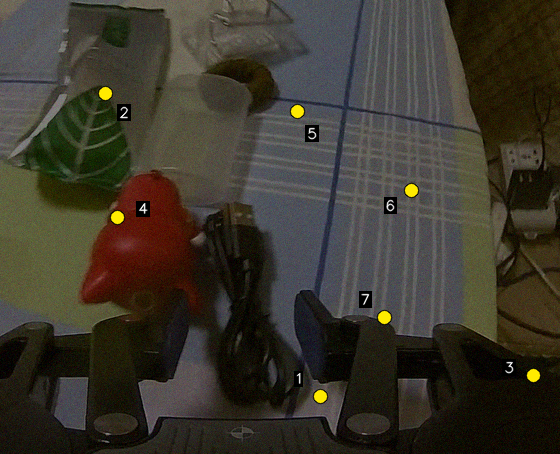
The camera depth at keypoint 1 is 17 centimetres.
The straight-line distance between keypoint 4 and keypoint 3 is 17 centimetres.
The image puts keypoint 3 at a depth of 7 centimetres.
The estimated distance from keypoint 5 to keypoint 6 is 9 centimetres.
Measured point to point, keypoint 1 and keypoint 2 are 20 centimetres apart.
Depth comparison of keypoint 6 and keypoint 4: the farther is keypoint 6.
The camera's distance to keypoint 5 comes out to 27 centimetres.
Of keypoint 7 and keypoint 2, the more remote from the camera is keypoint 2.
